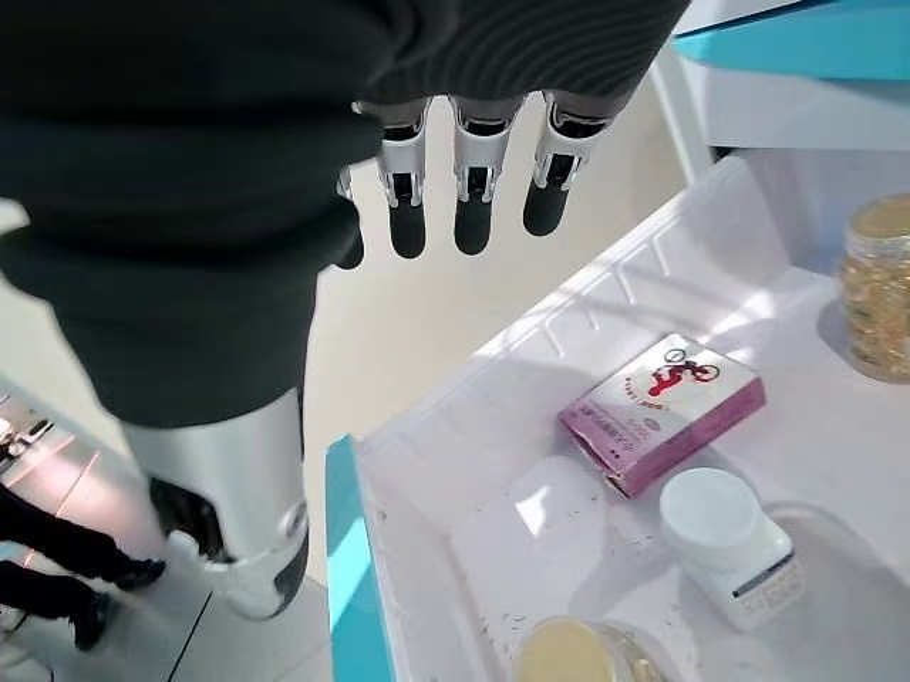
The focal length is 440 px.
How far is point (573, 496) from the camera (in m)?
0.293
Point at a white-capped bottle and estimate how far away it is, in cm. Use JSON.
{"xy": [725, 533], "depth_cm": 17.4}
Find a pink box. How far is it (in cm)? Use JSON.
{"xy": [663, 411], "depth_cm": 28.1}
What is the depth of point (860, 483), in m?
0.217
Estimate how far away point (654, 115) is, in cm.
53.7
